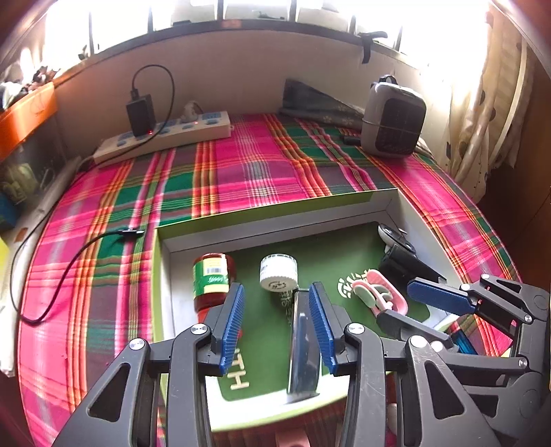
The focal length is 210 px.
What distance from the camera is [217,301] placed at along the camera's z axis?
123mm

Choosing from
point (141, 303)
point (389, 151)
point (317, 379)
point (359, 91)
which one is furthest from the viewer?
point (359, 91)

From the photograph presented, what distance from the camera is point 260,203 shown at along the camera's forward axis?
22.3cm

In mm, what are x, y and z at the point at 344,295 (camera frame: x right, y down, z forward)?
(56, 50, 160)

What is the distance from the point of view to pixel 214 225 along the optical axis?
166 mm

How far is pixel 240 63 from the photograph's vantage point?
306 millimetres

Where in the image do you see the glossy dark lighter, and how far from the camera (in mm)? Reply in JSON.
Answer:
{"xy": [302, 347], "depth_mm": 124}

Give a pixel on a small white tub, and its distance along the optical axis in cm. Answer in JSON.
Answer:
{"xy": [278, 273], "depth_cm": 14.1}

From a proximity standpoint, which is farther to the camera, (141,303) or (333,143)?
(333,143)

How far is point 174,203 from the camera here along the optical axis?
0.704ft

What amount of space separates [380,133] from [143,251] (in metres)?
0.354

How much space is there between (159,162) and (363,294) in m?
0.314

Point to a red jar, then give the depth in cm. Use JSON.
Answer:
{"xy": [211, 278], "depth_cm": 13.0}

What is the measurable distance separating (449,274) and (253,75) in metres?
0.446

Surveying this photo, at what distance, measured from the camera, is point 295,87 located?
35.6cm

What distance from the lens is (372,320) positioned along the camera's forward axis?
0.147m

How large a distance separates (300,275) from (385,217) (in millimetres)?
127

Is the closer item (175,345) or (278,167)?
(175,345)

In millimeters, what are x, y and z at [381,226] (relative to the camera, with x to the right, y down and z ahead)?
(101, -7, 185)

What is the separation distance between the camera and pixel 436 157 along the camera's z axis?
0.447m
